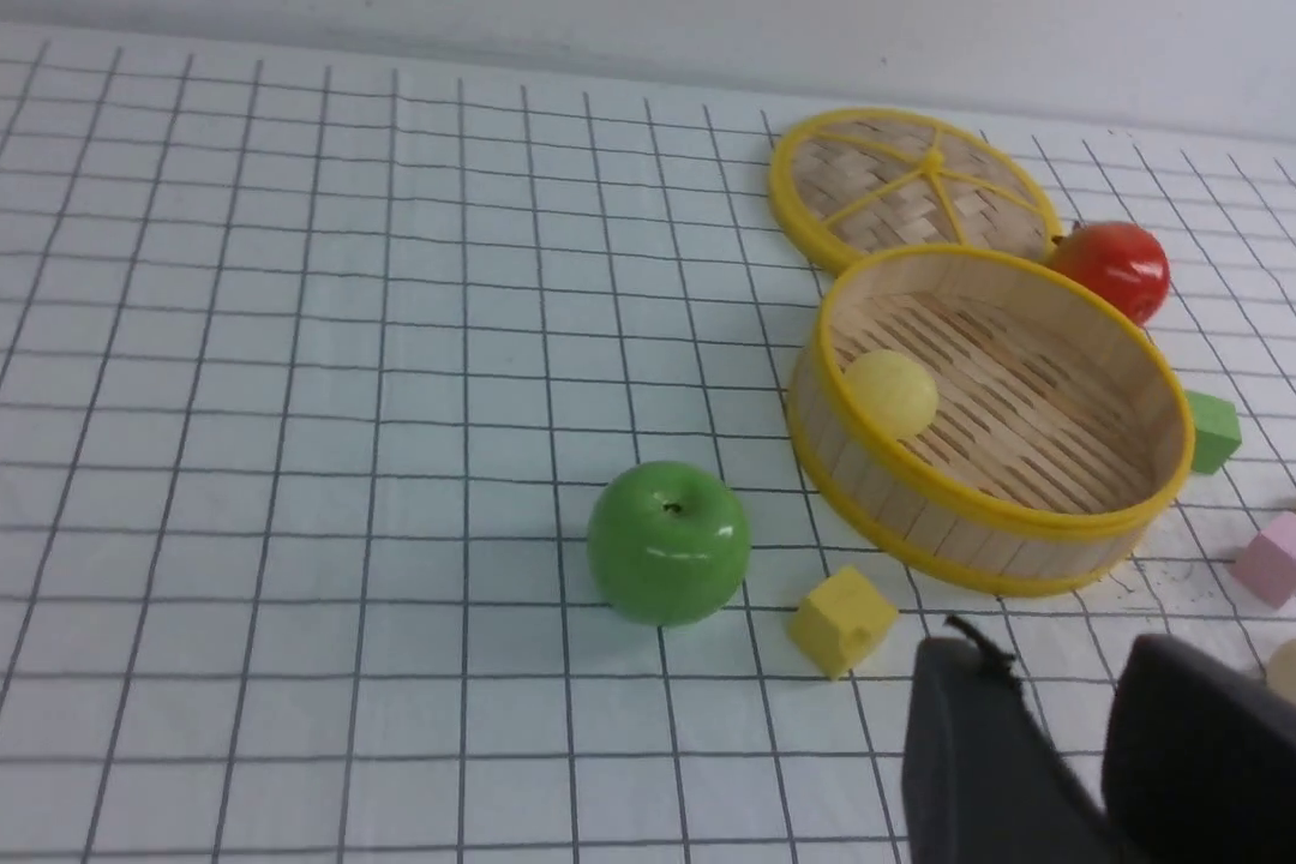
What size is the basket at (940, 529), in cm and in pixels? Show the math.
True size ≈ 20.9 cm
Opposite edges: (806, 345), (1175, 500)
Apparent size = √((1175 - 806)² + (500 - 345)²) = 400 px
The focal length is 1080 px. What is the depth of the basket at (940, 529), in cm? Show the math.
Distance = focal length × true size / apparent size = 1080 × 20.9 / 400 = 56.4 cm
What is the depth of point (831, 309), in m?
0.624
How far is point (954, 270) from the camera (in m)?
0.687
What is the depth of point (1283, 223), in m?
0.909
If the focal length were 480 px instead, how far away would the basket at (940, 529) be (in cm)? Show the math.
Distance = focal length × true size / apparent size = 480 × 20.9 / 400 = 25.1 cm
